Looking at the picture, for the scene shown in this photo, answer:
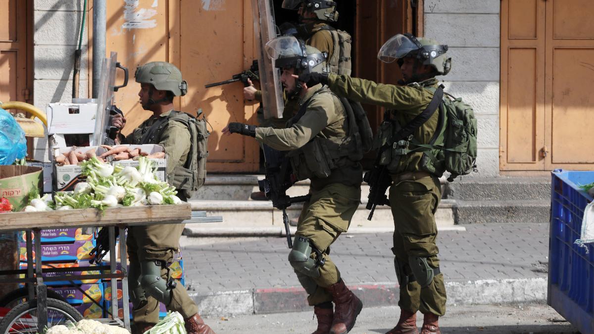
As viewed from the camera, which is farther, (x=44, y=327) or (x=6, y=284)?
(x=6, y=284)

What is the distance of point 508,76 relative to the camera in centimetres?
2003

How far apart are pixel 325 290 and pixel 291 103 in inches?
169

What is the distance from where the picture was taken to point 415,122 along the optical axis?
11211 millimetres

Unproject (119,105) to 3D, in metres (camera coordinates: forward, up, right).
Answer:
(18.94, 0.73, -2.09)

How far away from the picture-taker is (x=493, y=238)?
17.5 meters

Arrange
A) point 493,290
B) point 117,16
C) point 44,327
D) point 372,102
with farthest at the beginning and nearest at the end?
point 117,16 → point 493,290 → point 372,102 → point 44,327

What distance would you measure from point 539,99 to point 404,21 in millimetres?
1971

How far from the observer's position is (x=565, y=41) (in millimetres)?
20203

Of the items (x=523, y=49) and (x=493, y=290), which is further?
(x=523, y=49)

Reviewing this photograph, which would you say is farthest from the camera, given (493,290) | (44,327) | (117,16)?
(117,16)

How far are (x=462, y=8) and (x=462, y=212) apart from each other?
2.56 m

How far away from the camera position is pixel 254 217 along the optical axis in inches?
717

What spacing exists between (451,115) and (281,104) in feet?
6.39

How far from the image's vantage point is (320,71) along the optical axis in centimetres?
1161

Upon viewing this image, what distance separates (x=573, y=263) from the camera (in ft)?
35.3

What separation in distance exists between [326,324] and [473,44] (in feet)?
28.8

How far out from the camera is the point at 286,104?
50.6 feet

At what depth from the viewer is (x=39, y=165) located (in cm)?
1152

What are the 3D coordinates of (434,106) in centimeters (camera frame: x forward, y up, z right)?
(1116, 42, 95)

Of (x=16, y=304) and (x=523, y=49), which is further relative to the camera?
(x=523, y=49)

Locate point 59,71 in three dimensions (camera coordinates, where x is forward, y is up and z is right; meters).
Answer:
(18.62, 1.11, -2.75)

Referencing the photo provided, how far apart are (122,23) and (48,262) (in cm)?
729
